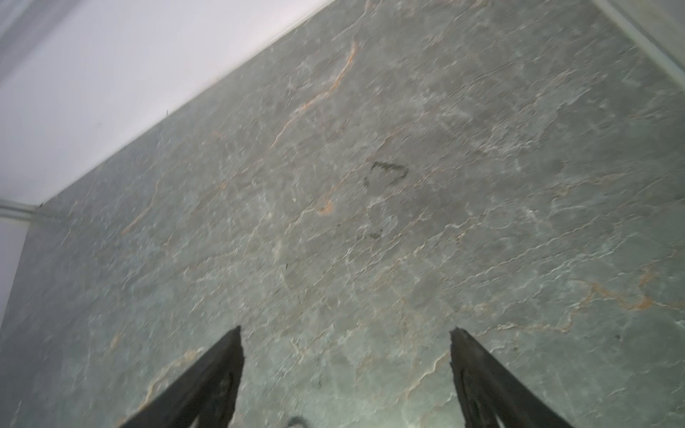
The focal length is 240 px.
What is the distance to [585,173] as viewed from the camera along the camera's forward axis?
193mm

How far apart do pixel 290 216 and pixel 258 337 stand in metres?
0.131

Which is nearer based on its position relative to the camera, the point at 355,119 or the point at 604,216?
the point at 604,216

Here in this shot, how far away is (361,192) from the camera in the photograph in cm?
26.5

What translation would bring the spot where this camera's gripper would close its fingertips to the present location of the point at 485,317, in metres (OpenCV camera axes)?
(0.112, 0.033, 0.099)

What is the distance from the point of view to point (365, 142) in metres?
0.281

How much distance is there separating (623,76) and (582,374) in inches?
8.85

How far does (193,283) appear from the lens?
1.070 ft

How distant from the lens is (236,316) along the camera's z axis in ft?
0.936

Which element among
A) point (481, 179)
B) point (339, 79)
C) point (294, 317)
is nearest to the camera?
point (481, 179)

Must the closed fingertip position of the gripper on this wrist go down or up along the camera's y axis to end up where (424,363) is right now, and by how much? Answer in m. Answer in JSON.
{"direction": "down", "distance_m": 0.072}

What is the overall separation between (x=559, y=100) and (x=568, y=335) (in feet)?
0.601

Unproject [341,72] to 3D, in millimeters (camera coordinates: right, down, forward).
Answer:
(-7, -169, 325)

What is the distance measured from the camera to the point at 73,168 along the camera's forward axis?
1.832 ft

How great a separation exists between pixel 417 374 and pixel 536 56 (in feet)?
0.974

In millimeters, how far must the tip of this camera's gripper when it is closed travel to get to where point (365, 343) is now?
146

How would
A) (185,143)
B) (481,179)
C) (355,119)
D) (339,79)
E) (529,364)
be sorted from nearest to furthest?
(529,364), (481,179), (355,119), (339,79), (185,143)

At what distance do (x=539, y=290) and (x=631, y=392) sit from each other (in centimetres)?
6.9

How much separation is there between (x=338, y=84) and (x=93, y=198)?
0.568 meters

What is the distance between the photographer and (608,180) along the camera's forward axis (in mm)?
187

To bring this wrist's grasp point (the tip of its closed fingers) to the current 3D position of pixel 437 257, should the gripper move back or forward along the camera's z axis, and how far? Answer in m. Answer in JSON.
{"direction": "forward", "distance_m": 0.124}

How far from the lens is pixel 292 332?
253 mm

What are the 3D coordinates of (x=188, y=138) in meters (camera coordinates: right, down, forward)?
(-0.279, -0.113, 0.424)

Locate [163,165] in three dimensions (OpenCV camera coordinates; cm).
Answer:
(-33.1, -6.8, 43.3)

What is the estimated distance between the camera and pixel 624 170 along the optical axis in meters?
0.184

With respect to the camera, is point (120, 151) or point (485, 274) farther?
point (120, 151)
